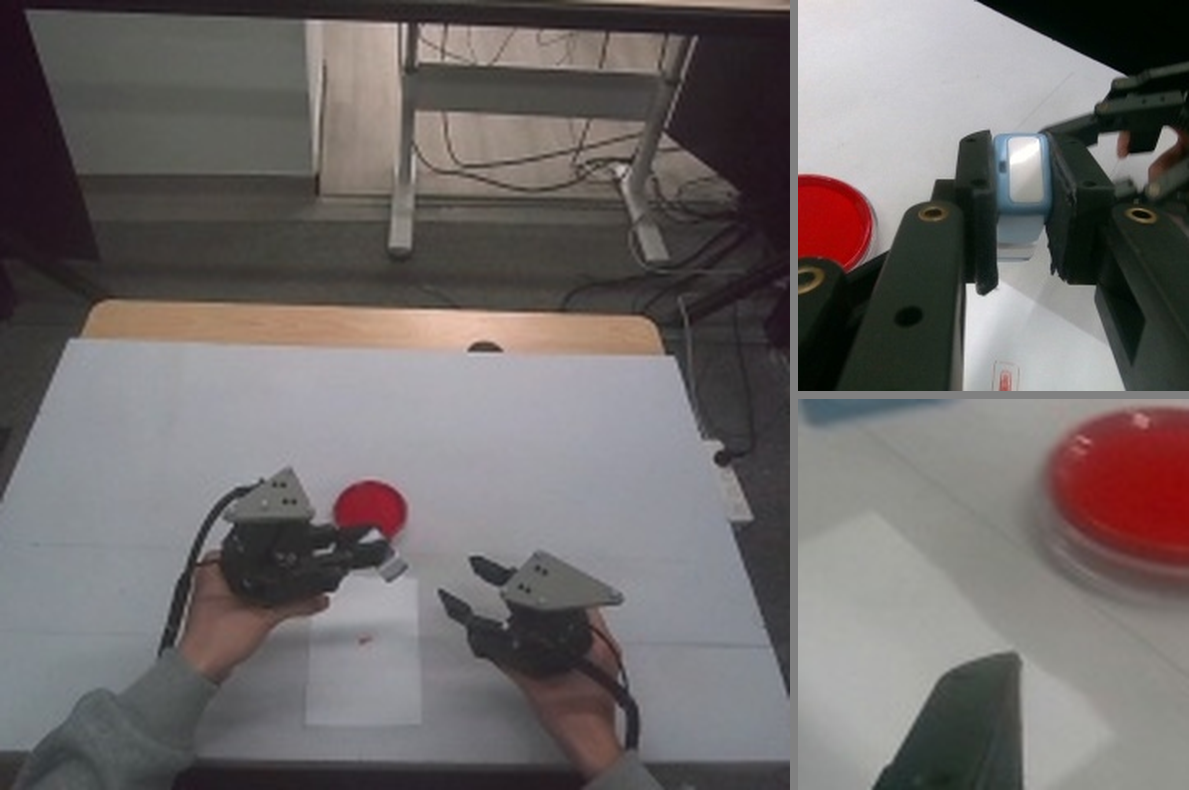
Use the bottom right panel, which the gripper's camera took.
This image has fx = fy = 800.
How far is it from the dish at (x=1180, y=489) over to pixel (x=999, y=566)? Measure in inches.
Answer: 2.2in.
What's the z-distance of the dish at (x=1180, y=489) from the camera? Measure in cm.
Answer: 22.3cm.
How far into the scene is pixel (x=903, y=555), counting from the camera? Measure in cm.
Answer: 22.3cm.
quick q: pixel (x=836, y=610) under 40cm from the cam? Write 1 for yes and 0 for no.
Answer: 1
